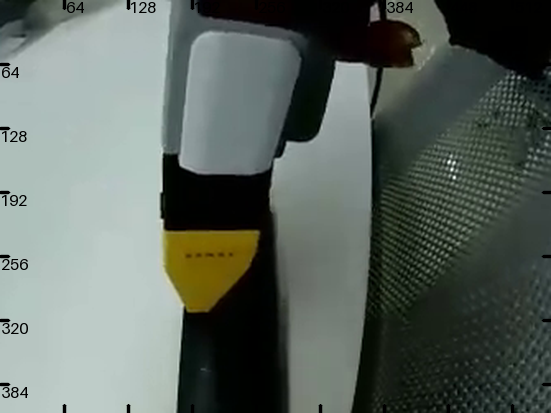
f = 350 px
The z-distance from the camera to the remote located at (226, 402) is 9.9 centimetres.
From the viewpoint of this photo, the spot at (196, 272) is 9.6 centimetres away.
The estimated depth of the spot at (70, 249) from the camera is 16.0 centimetres.
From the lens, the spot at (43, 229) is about 16.7 centimetres away.
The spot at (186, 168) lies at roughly 7.2 centimetres from the camera.
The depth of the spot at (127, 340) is 13.3 centimetres.
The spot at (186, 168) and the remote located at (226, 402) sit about 7.6 centimetres from each other.
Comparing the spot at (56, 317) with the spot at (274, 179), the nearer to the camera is the spot at (56, 317).
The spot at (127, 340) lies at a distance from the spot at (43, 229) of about 9.0 centimetres.
